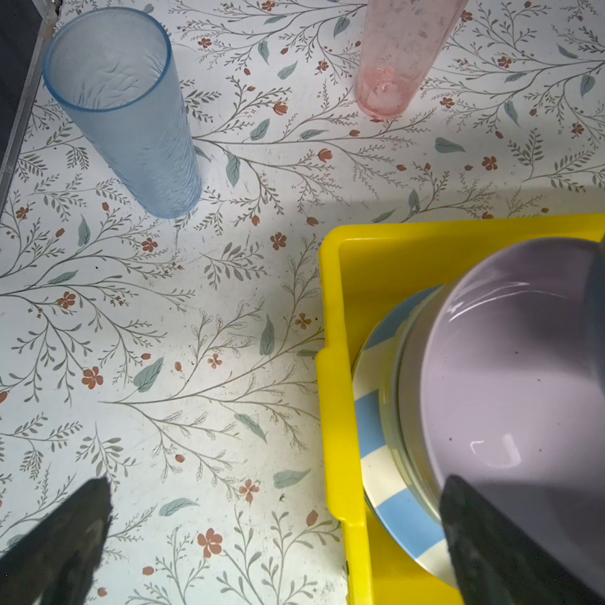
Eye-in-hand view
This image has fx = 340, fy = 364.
**Question:** If the image were flipped horizontally, which would be further left, the blue tumbler seen at <127, 115> or the pink tumbler seen at <399, 57>?
**Answer:** the pink tumbler

**Question:** Suppose a bug flipped the camera feed horizontally. Would the pink tumbler seen at <399, 57> then show up to the left or right of the blue tumbler seen at <127, 115>?
**Answer:** left

